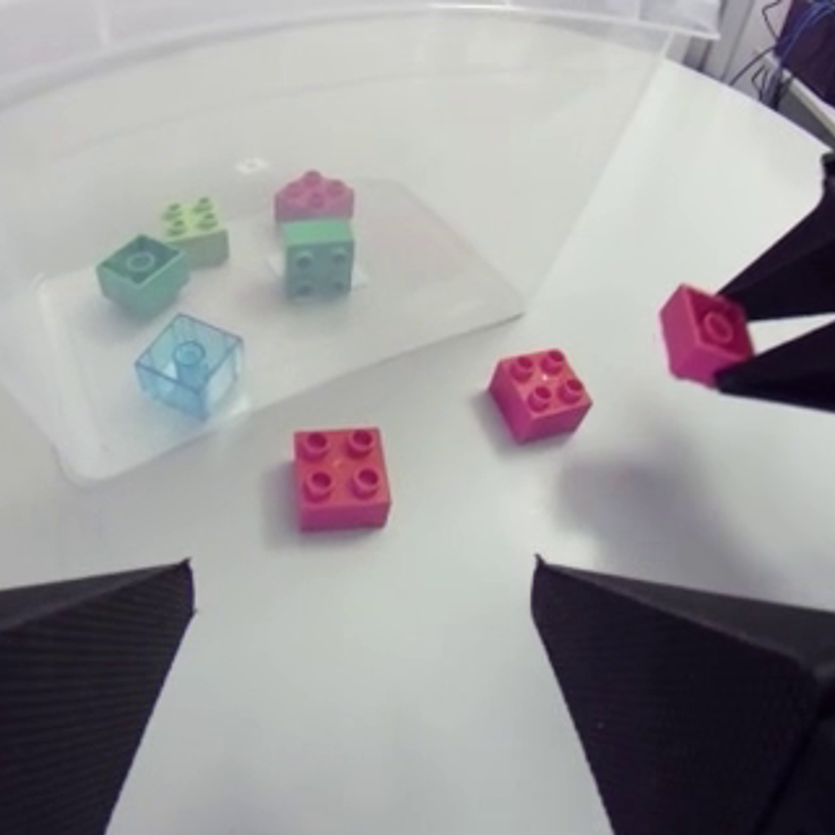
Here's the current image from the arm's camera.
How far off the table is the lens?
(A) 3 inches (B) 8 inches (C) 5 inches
(B)
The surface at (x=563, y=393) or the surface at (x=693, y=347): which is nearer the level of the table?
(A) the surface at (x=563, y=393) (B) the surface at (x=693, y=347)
(A)
